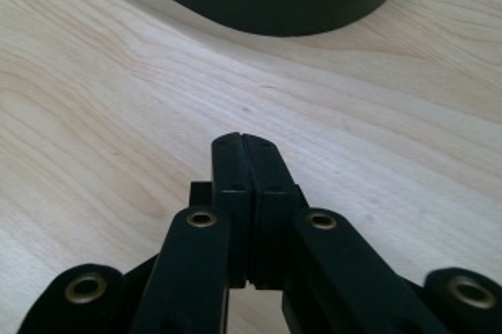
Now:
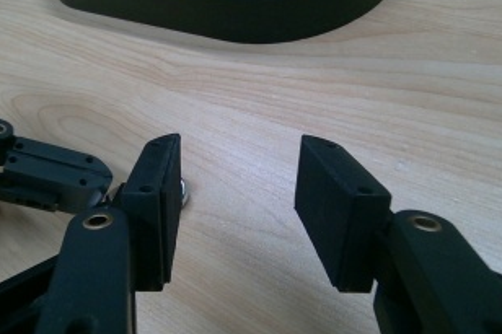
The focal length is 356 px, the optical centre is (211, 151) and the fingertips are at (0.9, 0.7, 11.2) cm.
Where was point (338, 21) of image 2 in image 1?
[334, 25]
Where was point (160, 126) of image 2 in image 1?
[124, 126]
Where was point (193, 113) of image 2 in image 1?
[163, 116]
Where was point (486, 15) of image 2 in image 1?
[479, 51]
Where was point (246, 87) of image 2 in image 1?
[225, 91]
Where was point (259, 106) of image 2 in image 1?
[239, 121]
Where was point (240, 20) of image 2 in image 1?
[228, 4]
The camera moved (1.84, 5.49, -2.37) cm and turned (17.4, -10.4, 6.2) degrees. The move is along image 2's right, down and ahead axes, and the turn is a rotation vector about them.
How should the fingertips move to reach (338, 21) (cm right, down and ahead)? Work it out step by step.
Match in image 1: (334, 25)
Lens distortion: small
Corrected for the turn = (334, 25) rotated by (-17.4, 10.4, -6.2) degrees = (392, 117)
Parallax in y = 117 - 21 = 96 px
Pixels from centre = 117 - 151 = -34 px
Depth = (focal length * move down - pixels from centre * move ahead) / parallax = (356 * 5.49 - (-34) * (-2.37)) / 96 = (1954.44 - 80.58) / 96 = 1873.86 / 96 = 19.5 cm
Right of the camera = (x - centre x) * depth / focal length = (338 - 211) * 19.5 / 356 = 7.0 cm
Down from the camera = (y - centre y) * depth / focal length = (21 - 151) * 19.5 / 356 = -7.1 cm
From the fingertips = (right, down, depth) - fingertips = (7.0, -7.1, 19.5) - (0.9, 0.7, 11.2) = (6.1, -7.8, 8.3) cm
Between the fingers? no
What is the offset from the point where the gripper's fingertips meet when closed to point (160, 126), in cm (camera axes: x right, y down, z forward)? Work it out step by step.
Match in image 1: (124, 126)
Lens distortion: small
Corrected for the turn = (124, 126) rotated by (-17.4, 10.4, -6.2) degrees = (193, 241)
Parallax in y = 241 - 126 = 115 px
Pixels from centre = 241 - 151 = 90 px
Depth = (focal length * move down - pixels from centre * move ahead) / parallax = (356 * 5.49 - 90 * (-2.37)) / 115 = (1954.44 - (-213.3)) / 115 = 2167.74 / 115 = 18.8 cm
Right of the camera = (x - centre x) * depth / focal length = (160 - 211) * 18.8 / 356 = -2.7 cm
Down from the camera = (y - centre y) * depth / focal length = (126 - 151) * 18.8 / 356 = -1.3 cm
From the fingertips = (right, down, depth) - fingertips = (-2.7, -1.3, 18.8) - (0.9, 0.7, 11.2) = (-3.6, -2.0, 7.6) cm
Between the fingers? no
